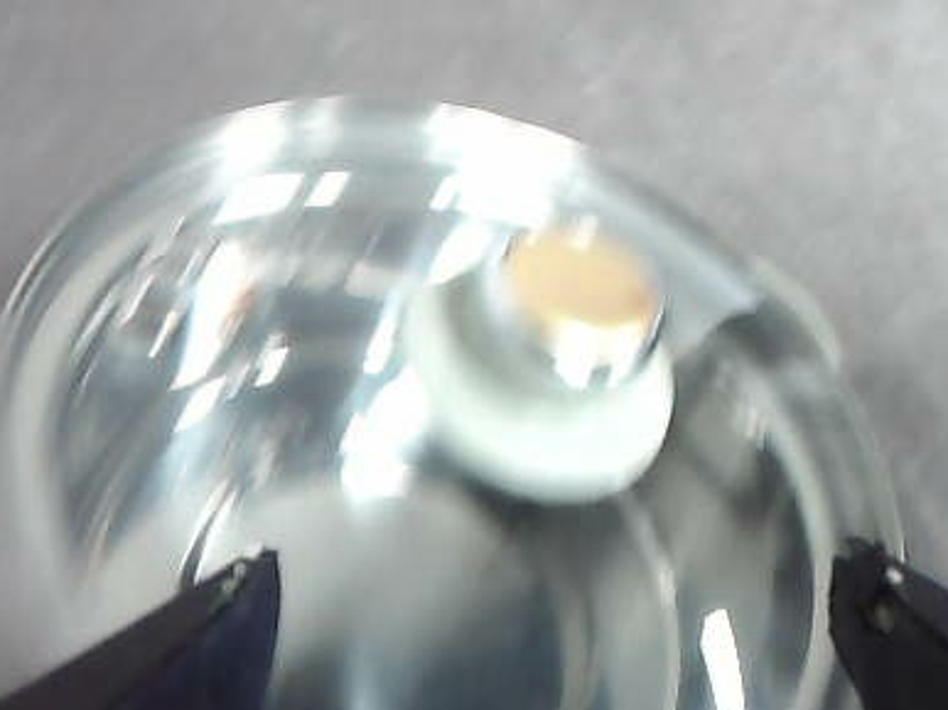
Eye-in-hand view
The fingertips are 254 mm off the table.
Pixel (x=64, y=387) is 129 mm above the table.
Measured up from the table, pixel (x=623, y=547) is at 48 mm.
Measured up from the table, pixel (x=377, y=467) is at 31 mm.
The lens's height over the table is 365 mm.
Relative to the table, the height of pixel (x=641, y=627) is 49 mm.
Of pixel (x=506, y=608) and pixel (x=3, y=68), pixel (x=506, y=608) is higher.
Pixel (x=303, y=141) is 140 mm above the table.
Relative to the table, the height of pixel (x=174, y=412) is 91 mm.
